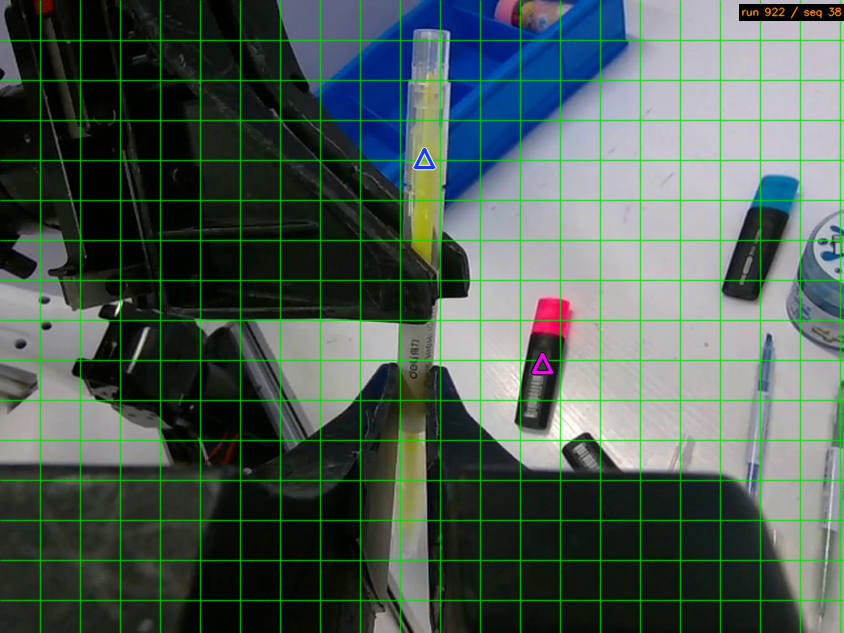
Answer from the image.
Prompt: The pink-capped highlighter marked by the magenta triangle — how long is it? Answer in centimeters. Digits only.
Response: 10.4

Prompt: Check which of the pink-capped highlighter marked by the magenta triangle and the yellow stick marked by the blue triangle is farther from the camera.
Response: pink-capped highlighter

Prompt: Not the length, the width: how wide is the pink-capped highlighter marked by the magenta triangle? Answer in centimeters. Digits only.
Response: 2.8

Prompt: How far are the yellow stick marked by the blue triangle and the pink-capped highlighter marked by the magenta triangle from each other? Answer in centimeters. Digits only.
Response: 29.1

